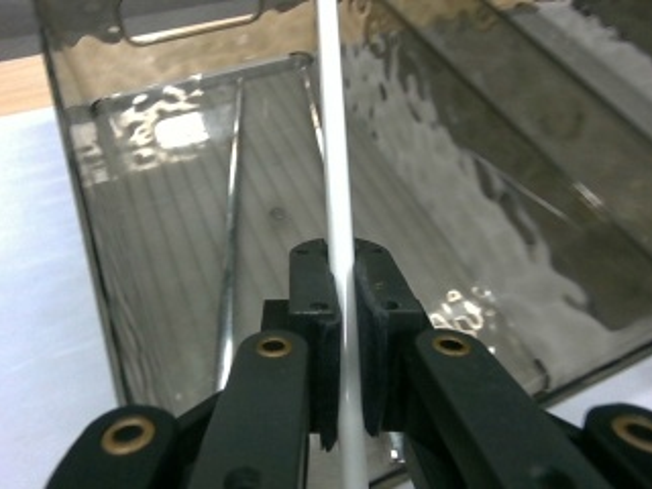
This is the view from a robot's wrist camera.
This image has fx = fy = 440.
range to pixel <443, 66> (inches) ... 7
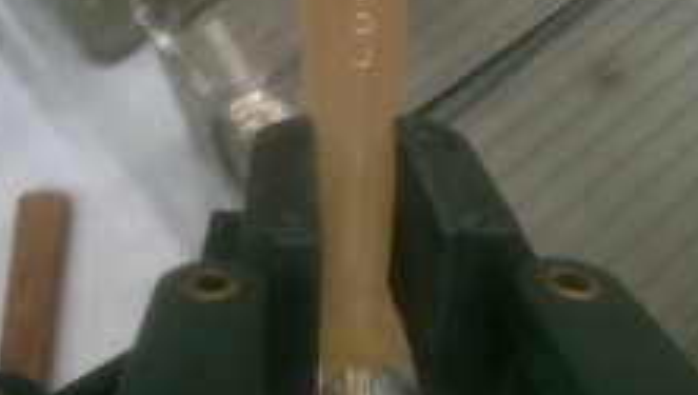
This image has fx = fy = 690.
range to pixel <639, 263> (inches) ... 9
